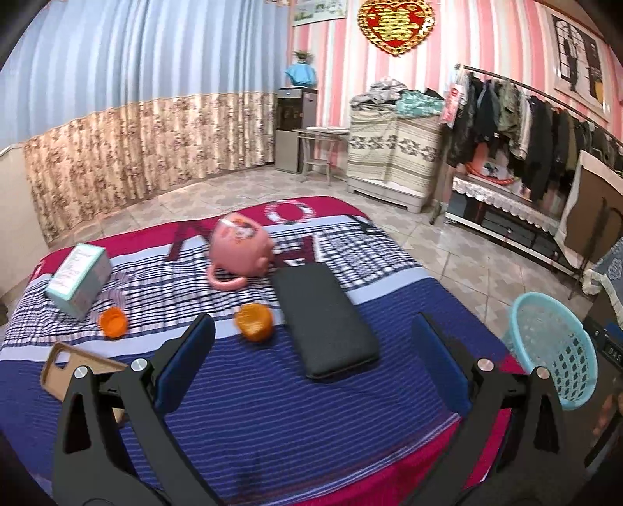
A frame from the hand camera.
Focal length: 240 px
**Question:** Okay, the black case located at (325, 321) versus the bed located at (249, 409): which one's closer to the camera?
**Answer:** the bed

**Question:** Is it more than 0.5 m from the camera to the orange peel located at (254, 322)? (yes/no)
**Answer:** no

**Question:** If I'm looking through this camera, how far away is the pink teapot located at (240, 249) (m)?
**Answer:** 0.278 m

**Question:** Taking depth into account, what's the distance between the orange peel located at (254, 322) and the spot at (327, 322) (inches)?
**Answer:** 3.0 in

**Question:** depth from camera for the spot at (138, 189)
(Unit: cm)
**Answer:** 178.6 cm

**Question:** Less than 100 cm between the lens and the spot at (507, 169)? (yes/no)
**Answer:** no

